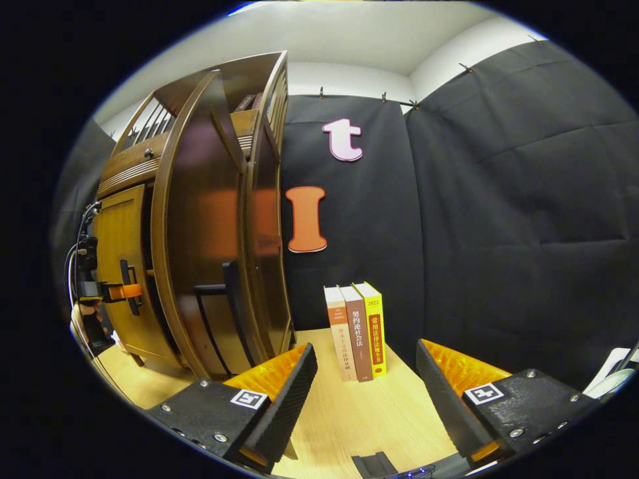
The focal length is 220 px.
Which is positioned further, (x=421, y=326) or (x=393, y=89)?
(x=393, y=89)

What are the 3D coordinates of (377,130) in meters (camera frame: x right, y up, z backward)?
(0.269, 0.648, -0.944)

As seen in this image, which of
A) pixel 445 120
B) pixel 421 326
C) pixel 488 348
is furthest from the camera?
pixel 421 326

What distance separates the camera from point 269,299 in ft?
1.52

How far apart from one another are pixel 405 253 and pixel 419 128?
77.8 centimetres

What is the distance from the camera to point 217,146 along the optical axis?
0.21 metres

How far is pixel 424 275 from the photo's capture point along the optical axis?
92.0 cm

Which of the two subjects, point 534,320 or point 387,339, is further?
point 387,339

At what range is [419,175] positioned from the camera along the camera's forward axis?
949 mm

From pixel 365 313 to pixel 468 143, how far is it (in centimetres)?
81.8

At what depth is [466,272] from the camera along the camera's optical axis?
2.221ft

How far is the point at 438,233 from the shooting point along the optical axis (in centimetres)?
84.8

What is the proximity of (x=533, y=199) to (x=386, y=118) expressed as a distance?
89.4 cm

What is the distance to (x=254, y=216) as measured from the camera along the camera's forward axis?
15.48 inches

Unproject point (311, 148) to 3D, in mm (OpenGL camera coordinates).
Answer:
(-57, 486, -921)

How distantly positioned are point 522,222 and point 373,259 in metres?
0.64

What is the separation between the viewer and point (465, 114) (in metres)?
0.59
